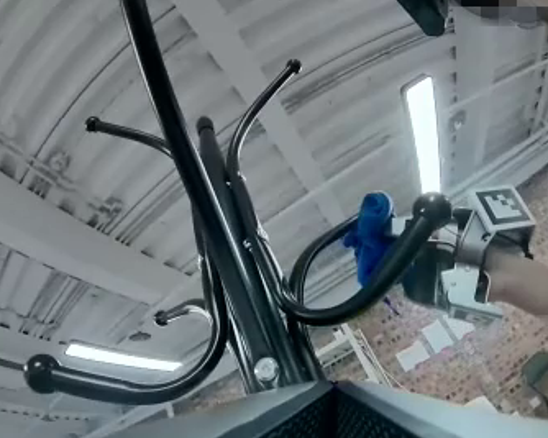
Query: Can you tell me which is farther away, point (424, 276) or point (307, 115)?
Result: point (307, 115)
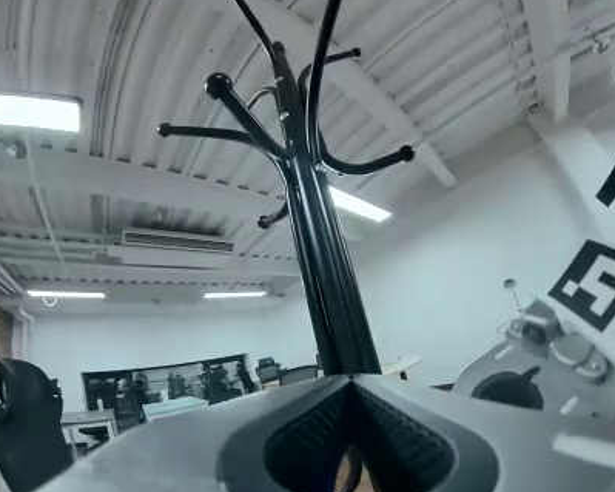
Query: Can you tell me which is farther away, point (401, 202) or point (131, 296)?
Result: point (131, 296)
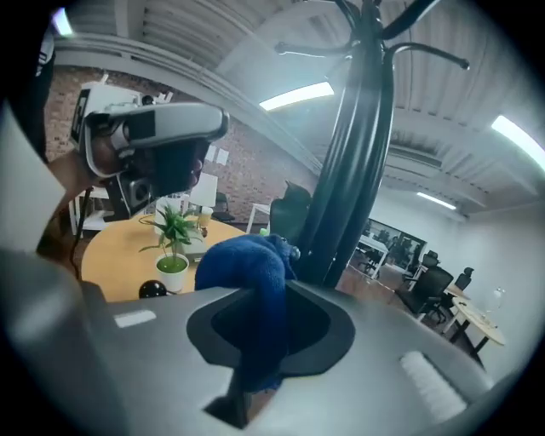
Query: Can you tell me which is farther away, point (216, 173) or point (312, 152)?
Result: point (312, 152)
